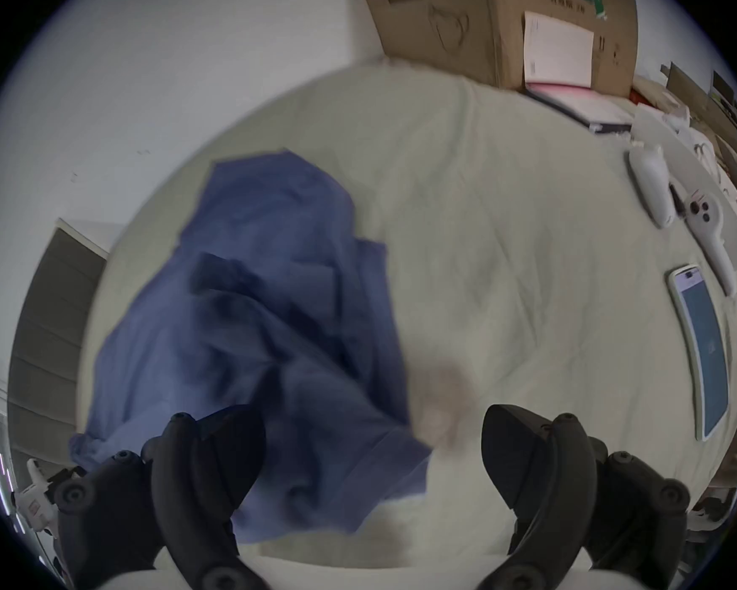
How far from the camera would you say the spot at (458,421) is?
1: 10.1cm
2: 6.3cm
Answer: 1
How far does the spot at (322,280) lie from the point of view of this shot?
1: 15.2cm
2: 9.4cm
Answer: 1
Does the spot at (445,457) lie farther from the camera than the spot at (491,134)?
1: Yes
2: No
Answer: 2
